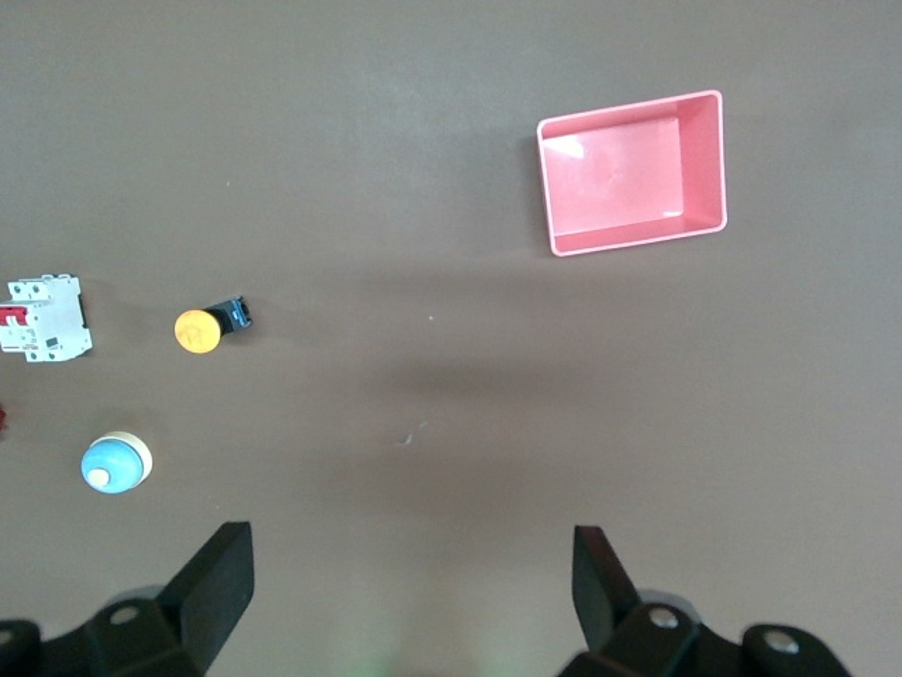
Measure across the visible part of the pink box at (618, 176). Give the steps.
Physical size ≈ 15.1 cm
Endpoints: (543, 188), (723, 160)
Size in pixels = sqrt((723 - 543)^2 + (188 - 160)^2) = 182 px
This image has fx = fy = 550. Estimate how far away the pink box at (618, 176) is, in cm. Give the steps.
Depth = focal length * physical size / size in pixels = 550 * 15.1 / 182 = 45.6 cm
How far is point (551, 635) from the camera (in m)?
0.64
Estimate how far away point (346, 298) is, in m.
0.54
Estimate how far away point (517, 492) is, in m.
0.59
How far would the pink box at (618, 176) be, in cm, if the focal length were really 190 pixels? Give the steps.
Depth = focal length * physical size / size in pixels = 190 * 15.1 / 182 = 15.8 cm
